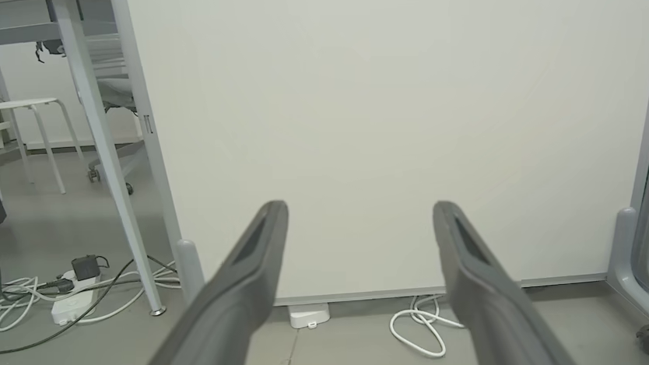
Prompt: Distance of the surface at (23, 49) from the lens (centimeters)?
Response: Around 294 centimeters

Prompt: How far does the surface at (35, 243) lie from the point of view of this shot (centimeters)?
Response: Around 155 centimeters

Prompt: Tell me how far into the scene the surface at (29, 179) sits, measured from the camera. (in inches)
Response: Around 95 inches

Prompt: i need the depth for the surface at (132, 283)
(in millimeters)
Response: Around 1161 millimeters

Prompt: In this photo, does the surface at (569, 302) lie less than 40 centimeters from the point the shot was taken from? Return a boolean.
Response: False

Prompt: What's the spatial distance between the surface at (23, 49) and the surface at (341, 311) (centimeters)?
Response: Around 325 centimeters

